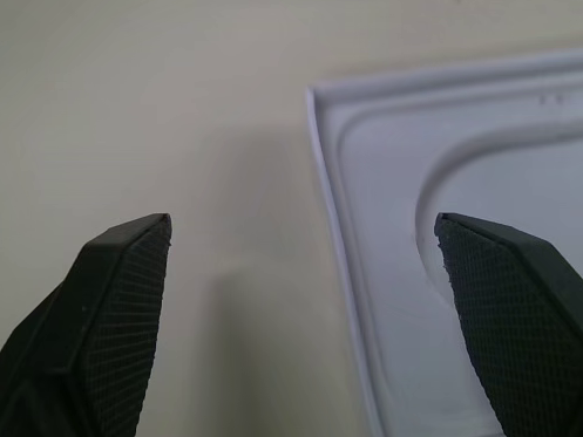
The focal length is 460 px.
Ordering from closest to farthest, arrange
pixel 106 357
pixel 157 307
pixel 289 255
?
pixel 106 357
pixel 157 307
pixel 289 255

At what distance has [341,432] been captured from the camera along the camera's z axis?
0.108m

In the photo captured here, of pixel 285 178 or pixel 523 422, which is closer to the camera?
pixel 523 422

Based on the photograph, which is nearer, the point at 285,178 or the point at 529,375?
the point at 529,375

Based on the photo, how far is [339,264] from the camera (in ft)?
0.397

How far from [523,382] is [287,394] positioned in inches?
2.19

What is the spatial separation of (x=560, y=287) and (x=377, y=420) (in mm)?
56

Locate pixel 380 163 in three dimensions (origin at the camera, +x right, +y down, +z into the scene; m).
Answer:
(0.025, -0.016, 0.133)

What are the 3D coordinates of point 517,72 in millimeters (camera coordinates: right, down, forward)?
(68, -45, 142)

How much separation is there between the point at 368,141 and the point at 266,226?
0.039m

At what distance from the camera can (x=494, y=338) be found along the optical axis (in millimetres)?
80

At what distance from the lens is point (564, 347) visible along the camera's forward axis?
0.064m

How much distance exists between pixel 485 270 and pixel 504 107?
0.078m

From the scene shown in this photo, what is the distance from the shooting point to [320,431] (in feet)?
0.355

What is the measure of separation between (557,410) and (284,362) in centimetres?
6.2

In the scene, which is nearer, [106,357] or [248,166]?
[106,357]

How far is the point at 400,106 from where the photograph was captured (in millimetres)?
138

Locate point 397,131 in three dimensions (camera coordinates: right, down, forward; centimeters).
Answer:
(3.1, -2.5, 13.6)

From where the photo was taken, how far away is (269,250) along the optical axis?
0.402 ft

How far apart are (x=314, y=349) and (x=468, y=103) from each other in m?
0.086

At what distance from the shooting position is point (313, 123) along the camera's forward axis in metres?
0.134

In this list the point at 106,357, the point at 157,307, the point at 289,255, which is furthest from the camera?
the point at 289,255

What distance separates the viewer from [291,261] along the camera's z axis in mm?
122
